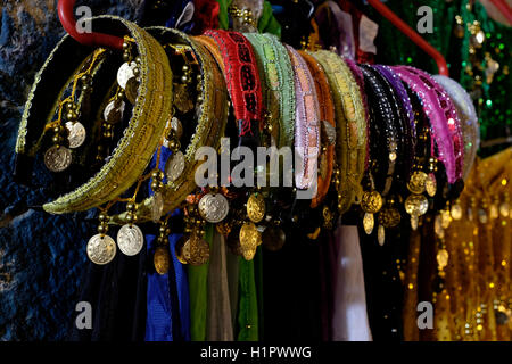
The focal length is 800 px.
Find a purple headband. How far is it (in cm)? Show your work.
Position in the image: (438, 118)
Endpoints: (415, 68), (461, 176)
Size in the image = sqrt((461 - 415)^2 + (176 - 68)^2) = 117 px
Real size: about 10.2 cm
Depth = focal length * real size / size in the image = 800 * 10.2 / 117 = 69.7 cm
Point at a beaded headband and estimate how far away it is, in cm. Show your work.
Position in the image: (137, 125)
Endpoints: (84, 209), (139, 27)
Size in the image = sqrt((139 - 84)^2 + (209 - 27)^2) = 190 px
Real size: about 13.2 cm
Depth = focal length * real size / size in the image = 800 * 13.2 / 190 = 55.6 cm
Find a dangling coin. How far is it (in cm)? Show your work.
Position in the image: (213, 207)
Endpoints: (199, 200), (226, 214)
Size in the image = sqrt((226 - 199)^2 + (214 - 200)^2) = 30 px
Real size: about 2.3 cm
Depth = focal length * real size / size in the image = 800 * 2.3 / 30 = 61.3 cm
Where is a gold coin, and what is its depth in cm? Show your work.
Position in the image: (196, 250)
Endpoints: (192, 234), (199, 264)
Size in the image = sqrt((199 - 192)^2 + (264 - 234)^2) = 31 px
Real size: about 2.4 cm
Depth = focal length * real size / size in the image = 800 * 2.4 / 31 = 61.9 cm
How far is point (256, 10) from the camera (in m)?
0.84
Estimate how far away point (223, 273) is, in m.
0.75
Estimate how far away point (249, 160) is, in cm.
58.3
